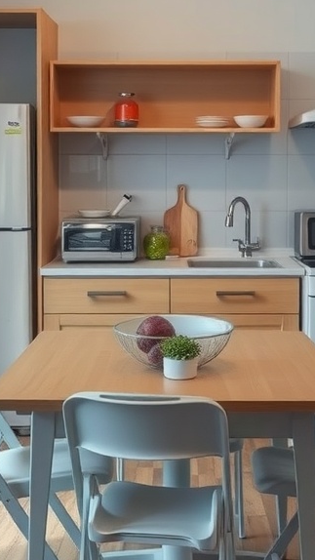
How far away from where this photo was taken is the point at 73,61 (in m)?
4.82

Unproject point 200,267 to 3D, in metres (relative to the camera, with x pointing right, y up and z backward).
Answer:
(0.21, 0.06, -4.74)

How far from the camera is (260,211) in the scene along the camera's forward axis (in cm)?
520

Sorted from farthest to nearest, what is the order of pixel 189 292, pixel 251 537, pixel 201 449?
pixel 189 292 > pixel 251 537 > pixel 201 449

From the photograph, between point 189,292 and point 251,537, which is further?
point 189,292

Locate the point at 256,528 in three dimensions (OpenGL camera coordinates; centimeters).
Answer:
(36, -91, -351)

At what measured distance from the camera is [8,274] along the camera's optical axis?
4726 mm

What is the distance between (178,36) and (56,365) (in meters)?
2.82

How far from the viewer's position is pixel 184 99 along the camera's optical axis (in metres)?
5.09

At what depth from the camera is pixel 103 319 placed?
465 centimetres

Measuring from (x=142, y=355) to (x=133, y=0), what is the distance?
2.95 metres

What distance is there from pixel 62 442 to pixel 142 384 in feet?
2.51

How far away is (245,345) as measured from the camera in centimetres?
309

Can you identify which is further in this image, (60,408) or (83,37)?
(83,37)

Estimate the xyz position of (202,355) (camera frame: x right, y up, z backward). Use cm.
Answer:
(12, -21, -267)

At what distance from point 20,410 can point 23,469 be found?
0.46 metres

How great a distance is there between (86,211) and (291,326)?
126cm

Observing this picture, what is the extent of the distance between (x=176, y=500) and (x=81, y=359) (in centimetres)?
56

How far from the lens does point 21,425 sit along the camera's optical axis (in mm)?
4826

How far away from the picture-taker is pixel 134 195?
5210mm

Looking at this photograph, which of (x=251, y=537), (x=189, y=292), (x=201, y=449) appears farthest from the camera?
(x=189, y=292)

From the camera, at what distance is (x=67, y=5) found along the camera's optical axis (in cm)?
512

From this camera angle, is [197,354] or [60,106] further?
[60,106]
